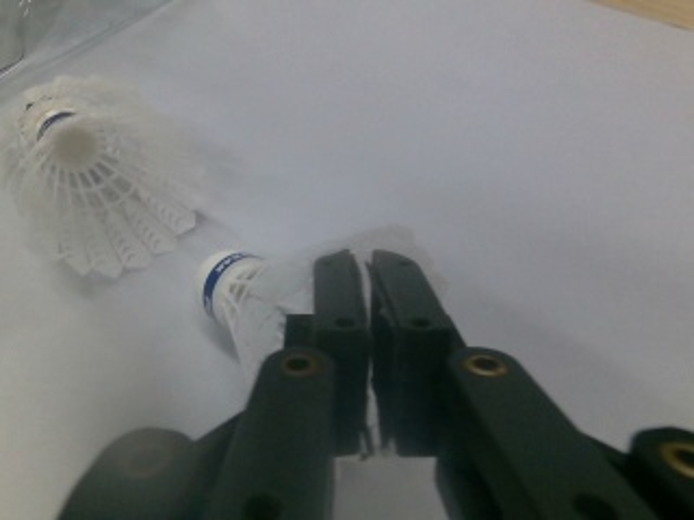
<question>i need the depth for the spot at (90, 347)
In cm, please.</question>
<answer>16cm</answer>
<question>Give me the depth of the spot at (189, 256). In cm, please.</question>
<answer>19cm</answer>
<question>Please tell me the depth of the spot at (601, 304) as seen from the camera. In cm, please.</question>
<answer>17cm</answer>
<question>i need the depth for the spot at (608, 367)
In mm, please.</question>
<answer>157mm</answer>
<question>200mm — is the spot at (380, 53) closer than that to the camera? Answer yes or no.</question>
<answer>no</answer>
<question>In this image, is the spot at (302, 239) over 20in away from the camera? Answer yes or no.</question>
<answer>no</answer>
